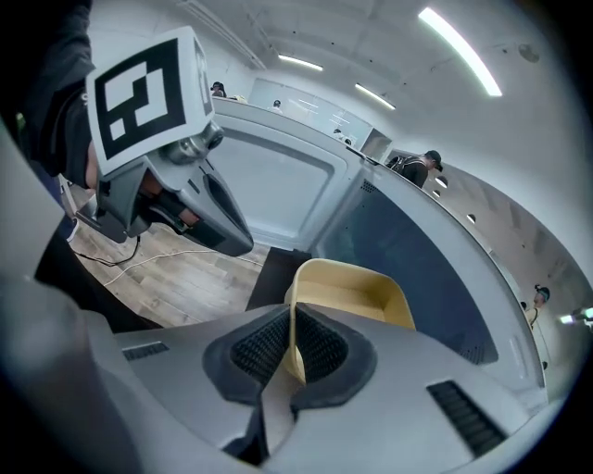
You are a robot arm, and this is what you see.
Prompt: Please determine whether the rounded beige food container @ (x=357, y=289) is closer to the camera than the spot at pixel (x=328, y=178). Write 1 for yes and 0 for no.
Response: 1

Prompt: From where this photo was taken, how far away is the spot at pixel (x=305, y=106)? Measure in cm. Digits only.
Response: 350.4

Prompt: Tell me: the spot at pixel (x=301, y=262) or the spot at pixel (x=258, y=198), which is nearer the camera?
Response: spot at pixel (x=258, y=198)

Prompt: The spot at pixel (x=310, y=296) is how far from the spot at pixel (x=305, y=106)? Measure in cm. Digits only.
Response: 536.1

